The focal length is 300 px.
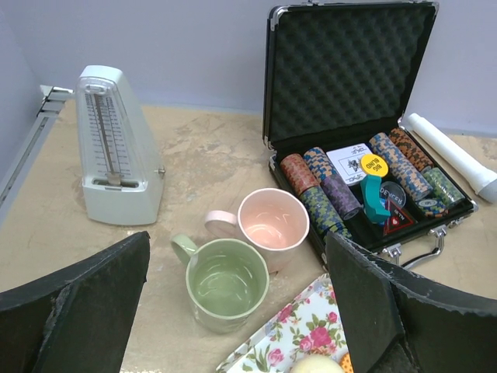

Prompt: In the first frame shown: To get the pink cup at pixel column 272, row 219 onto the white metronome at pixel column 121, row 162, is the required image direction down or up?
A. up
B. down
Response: A. up

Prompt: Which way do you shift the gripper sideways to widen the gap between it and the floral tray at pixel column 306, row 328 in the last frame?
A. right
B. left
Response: B. left

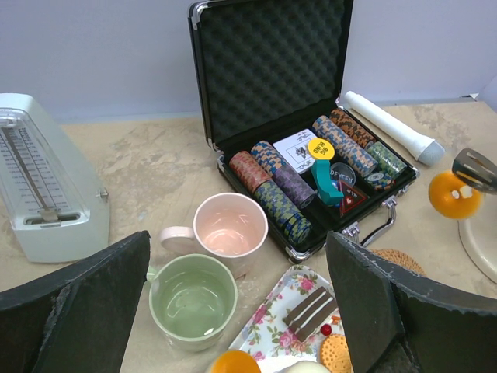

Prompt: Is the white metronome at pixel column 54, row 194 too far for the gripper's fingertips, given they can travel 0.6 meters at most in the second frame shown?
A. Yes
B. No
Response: B. No

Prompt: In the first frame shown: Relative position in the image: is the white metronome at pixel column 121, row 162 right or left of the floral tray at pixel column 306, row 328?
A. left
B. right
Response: A. left

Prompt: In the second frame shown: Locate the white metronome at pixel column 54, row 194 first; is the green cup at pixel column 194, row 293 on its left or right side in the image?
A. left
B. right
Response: B. right

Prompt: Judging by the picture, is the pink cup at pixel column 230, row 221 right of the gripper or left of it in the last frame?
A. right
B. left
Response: B. left

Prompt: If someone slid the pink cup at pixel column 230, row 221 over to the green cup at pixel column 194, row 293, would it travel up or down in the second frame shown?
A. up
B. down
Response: B. down

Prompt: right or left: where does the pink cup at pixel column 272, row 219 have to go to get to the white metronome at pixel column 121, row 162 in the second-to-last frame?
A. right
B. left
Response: B. left

